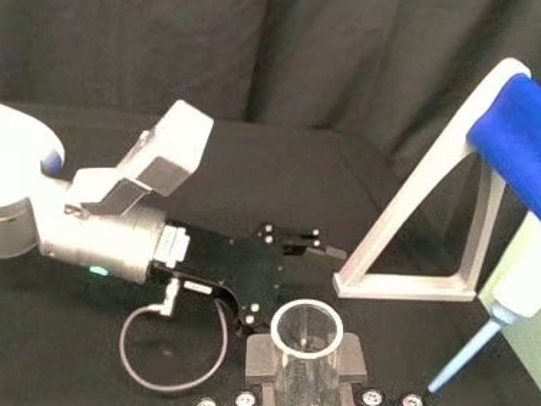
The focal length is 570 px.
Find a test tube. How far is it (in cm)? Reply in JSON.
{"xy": [307, 329], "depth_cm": 16.7}
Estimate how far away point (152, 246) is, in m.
0.409
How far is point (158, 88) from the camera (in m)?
0.806
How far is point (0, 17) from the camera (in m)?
0.728
